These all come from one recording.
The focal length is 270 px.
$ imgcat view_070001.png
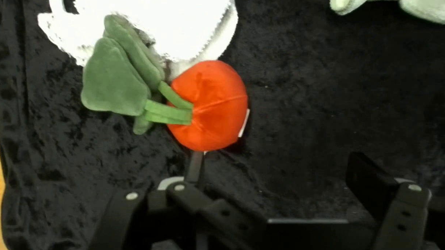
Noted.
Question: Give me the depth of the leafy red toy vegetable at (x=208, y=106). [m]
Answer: It's roughly 0.22 m from the lens.

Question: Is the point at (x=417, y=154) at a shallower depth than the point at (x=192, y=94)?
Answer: no

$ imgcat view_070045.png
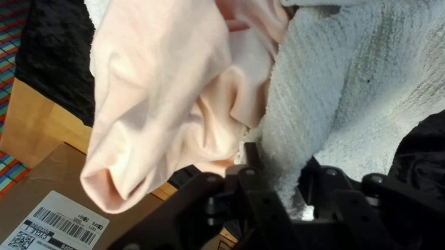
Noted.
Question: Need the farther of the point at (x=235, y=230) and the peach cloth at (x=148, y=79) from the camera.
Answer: The point at (x=235, y=230), it's more distant.

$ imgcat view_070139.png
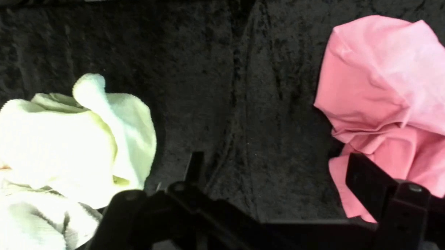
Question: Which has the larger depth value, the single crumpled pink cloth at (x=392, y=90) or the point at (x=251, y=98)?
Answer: The point at (x=251, y=98) is further.

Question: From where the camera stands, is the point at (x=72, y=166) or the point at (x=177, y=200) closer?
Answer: The point at (x=177, y=200) is closer to the camera.

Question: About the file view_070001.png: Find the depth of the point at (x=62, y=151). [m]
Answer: Somewhere near 0.35 m.

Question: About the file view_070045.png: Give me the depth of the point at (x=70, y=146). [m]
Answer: It's about 0.49 m away.

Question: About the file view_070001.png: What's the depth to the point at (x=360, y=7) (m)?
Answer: It's 0.25 m away.

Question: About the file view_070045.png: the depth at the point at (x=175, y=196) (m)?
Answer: 0.11 m or so.

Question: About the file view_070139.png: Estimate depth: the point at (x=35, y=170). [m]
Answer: 0.27 m.

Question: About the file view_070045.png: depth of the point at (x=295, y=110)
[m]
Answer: The camera is 0.14 m from the point at (x=295, y=110).

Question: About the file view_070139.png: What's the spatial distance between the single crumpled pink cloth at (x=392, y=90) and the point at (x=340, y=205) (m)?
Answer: That's roughly 0.18 m.

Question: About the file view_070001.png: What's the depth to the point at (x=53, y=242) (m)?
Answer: Close to 0.37 m.

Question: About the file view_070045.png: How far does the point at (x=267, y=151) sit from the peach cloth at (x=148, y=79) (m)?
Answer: Best guess: 0.09 m.

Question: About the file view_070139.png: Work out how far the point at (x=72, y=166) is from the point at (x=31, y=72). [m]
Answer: Approximately 0.16 m.

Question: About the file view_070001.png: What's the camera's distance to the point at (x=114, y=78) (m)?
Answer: Roughly 0.22 m.

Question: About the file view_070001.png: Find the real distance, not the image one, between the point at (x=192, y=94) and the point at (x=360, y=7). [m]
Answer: Roughly 0.18 m in a straight line.

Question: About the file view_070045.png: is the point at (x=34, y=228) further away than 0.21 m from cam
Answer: yes

